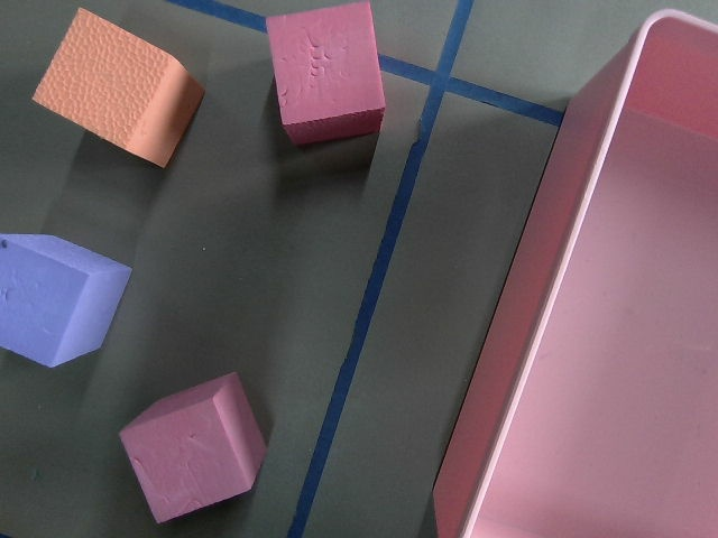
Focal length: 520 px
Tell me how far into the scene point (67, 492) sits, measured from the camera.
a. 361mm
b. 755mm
a
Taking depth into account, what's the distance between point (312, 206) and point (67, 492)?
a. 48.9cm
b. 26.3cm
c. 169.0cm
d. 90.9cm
b
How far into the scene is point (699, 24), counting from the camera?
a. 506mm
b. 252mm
b
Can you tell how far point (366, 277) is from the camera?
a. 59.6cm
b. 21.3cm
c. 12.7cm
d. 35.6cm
d
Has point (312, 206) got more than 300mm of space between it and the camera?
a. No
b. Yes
b
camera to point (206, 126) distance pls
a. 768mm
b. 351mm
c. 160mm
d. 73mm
b
